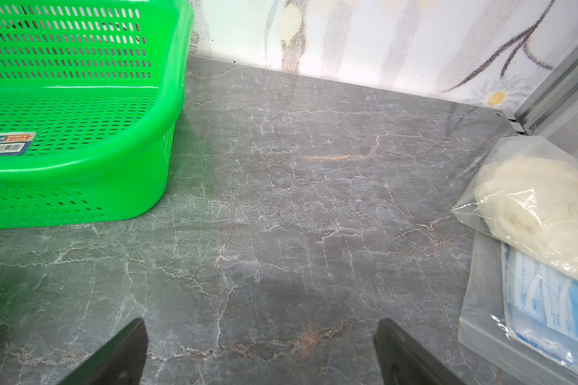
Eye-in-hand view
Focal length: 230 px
Question: Fill the blank with left or right so the sentence is incorrect for the camera view: 'The gripper is not to the ___ of the small label located at x=0, y=144.'
Answer: Right.

Question: If someone blew on the small label located at x=0, y=144 from the side facing away from the middle of the photo, which way would it drift in the image, left or right?
Answer: Right.

Question: Rotate the picture 90 degrees clockwise: which edge, bottom or top, is the bag located at x=532, y=200 now closer to?
Answer: Bottom.

